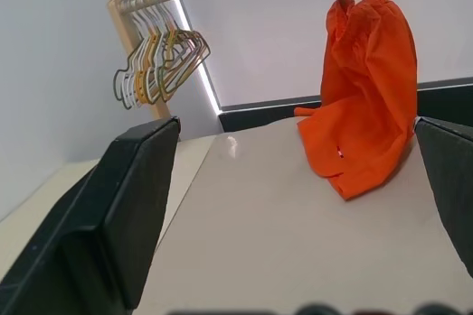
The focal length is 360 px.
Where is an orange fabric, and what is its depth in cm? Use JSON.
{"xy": [355, 137], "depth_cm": 55.2}
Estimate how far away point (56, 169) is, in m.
0.748
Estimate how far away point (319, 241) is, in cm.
39.0
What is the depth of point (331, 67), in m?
0.606
